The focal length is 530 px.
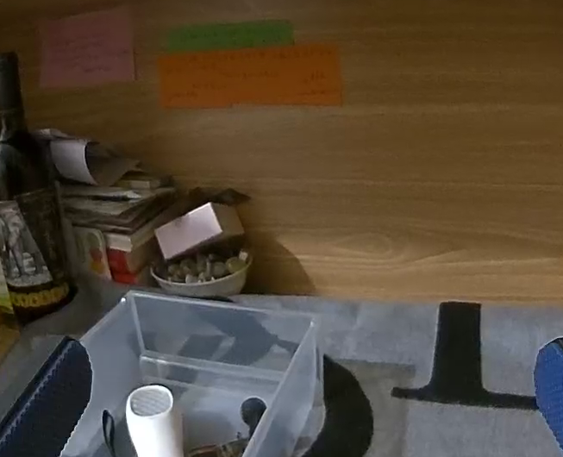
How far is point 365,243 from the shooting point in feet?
1.881

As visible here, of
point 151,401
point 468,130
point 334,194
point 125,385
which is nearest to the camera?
point 151,401

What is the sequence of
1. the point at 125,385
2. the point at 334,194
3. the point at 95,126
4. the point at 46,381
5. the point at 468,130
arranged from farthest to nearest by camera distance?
the point at 95,126
the point at 334,194
the point at 468,130
the point at 125,385
the point at 46,381

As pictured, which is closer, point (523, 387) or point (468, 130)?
point (523, 387)

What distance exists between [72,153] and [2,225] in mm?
101

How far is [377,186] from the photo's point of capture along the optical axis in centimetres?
55.0

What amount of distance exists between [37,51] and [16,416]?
646 millimetres

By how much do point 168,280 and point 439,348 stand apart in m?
0.277

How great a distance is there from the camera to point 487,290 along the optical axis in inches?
21.60

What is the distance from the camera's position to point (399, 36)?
19.29 inches

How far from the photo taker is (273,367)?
0.411 metres

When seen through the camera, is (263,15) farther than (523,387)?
Yes

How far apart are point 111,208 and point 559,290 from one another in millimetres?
480

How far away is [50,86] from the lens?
24.52 inches

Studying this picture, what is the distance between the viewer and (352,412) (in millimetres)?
389

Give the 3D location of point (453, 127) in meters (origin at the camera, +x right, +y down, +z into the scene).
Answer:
(0.171, -0.100, 0.506)

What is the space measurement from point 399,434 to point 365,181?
0.276 m

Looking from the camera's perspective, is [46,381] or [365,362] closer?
[46,381]

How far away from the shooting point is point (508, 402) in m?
0.373

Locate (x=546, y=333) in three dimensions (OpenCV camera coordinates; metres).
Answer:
(0.236, 0.097, 0.431)

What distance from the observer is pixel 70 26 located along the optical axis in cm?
58.6

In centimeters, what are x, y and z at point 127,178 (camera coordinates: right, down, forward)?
(-17.6, -5.5, 58.7)

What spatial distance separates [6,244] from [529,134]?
1.712ft
